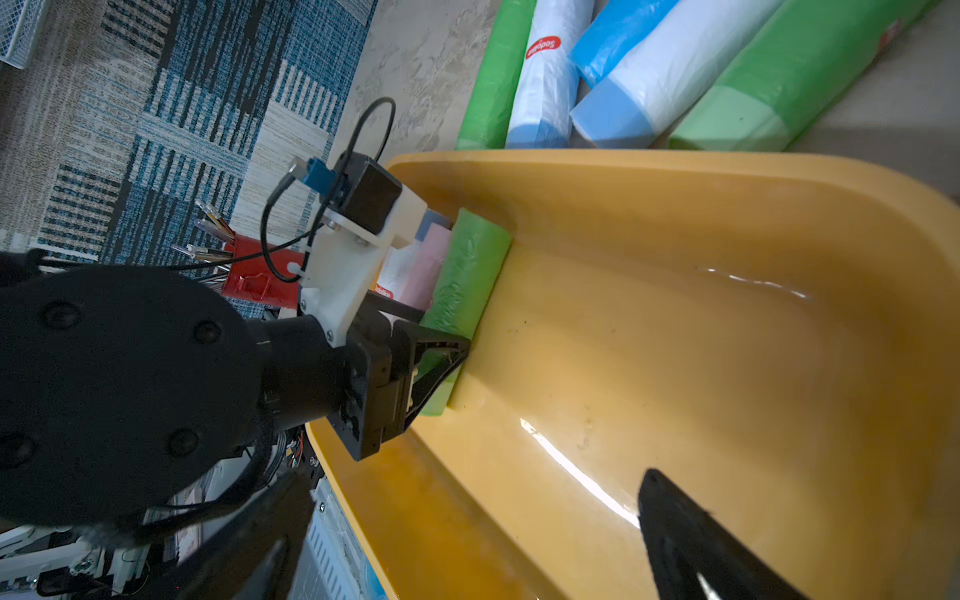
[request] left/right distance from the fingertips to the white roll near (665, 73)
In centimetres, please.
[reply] right: 10.3 cm
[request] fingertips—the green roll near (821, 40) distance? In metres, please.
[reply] approx. 0.214 m
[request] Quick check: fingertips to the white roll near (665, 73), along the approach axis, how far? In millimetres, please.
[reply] approx. 153 mm
